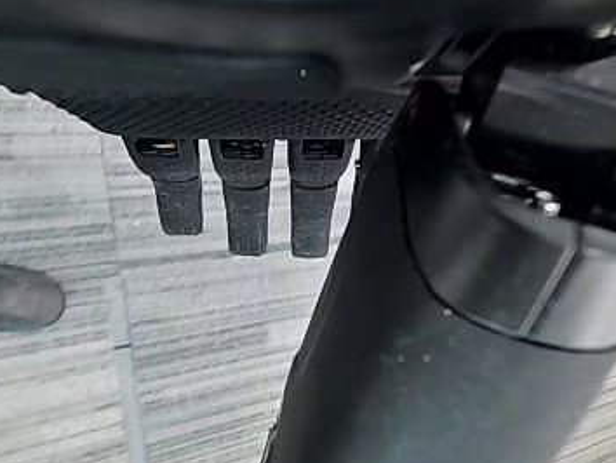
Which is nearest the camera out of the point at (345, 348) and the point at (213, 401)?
The point at (345, 348)

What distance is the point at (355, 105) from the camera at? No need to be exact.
0.09 meters

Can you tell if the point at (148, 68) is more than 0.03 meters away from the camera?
Yep

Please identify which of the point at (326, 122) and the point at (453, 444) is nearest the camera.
The point at (453, 444)

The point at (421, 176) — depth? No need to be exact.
0.06 meters

